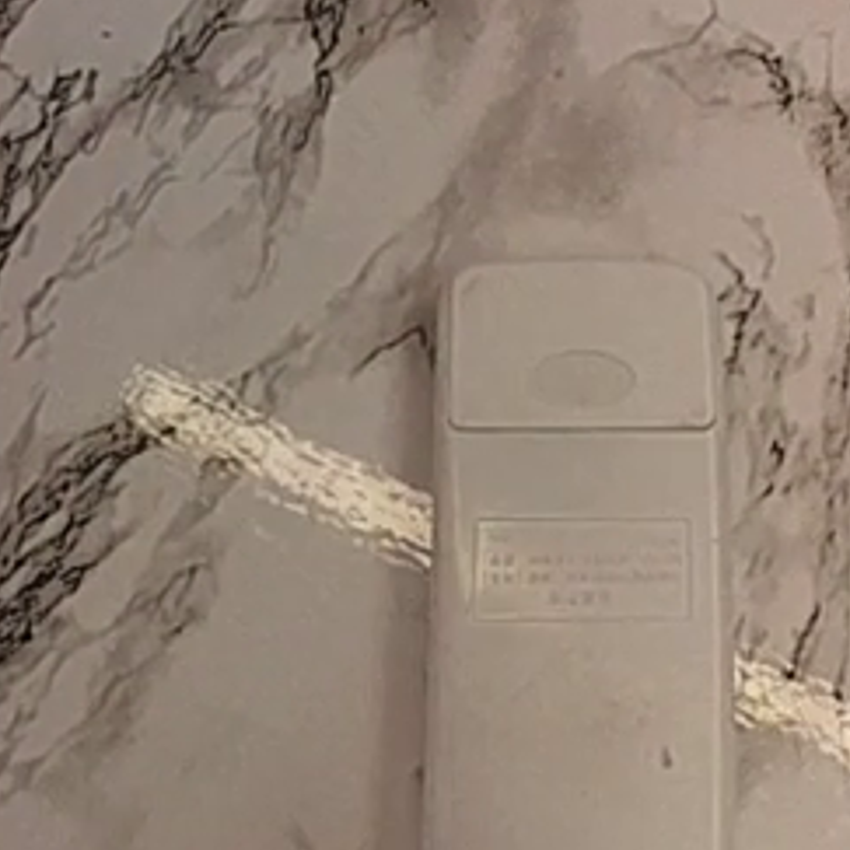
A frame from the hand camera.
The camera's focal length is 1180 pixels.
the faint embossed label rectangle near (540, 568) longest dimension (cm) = 3.7
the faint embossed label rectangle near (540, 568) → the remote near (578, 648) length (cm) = 1.6
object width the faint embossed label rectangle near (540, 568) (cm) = 1.7
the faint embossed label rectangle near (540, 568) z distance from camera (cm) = 20.3
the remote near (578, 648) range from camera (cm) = 19.8
